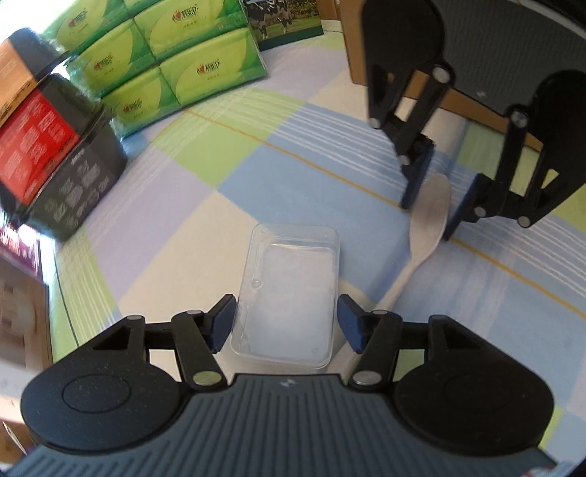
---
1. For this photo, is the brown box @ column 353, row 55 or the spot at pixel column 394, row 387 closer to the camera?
spot at pixel column 394, row 387
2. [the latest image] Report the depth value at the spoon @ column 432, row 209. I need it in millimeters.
169
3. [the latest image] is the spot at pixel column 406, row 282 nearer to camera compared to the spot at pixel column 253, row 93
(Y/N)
Y
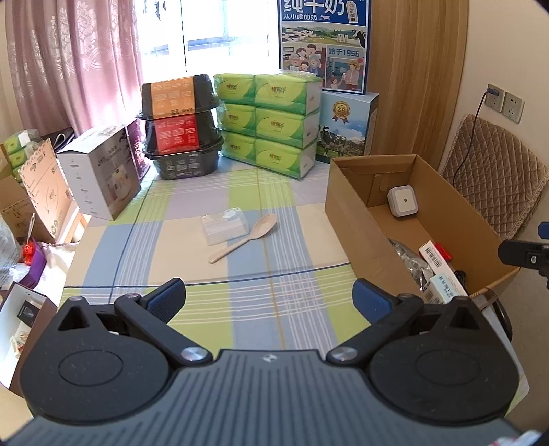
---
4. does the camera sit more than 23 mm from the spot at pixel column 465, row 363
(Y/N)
Y
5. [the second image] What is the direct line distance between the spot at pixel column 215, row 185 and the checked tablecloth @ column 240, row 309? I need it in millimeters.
361
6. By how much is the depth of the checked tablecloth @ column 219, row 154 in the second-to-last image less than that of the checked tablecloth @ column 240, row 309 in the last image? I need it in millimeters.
103
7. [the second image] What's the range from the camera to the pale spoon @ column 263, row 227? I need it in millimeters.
522
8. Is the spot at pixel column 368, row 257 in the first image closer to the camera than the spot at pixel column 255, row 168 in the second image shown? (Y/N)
Y
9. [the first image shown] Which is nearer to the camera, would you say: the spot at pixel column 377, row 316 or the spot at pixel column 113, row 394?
spot at pixel column 113, row 394
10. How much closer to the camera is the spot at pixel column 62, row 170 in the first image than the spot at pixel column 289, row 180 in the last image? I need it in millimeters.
429
